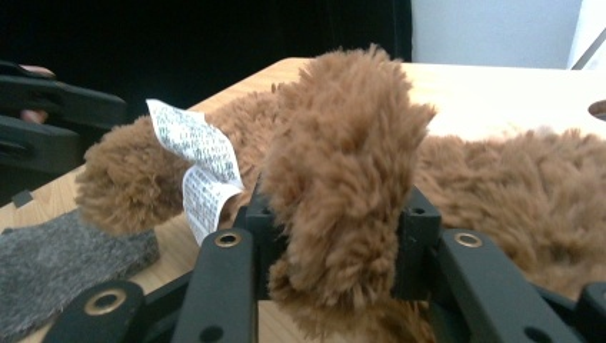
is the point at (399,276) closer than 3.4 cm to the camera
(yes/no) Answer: No.
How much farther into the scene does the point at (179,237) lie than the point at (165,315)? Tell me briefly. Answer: by 21.6 cm
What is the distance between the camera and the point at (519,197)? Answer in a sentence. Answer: Its depth is about 9.6 cm.
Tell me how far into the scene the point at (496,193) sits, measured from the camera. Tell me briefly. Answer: Estimated at 10.0 cm.
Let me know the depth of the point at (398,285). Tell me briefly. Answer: Approximately 7.7 cm.
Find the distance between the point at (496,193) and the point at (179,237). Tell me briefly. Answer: About 25.4 cm apart.
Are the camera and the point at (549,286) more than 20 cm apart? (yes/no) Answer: No.
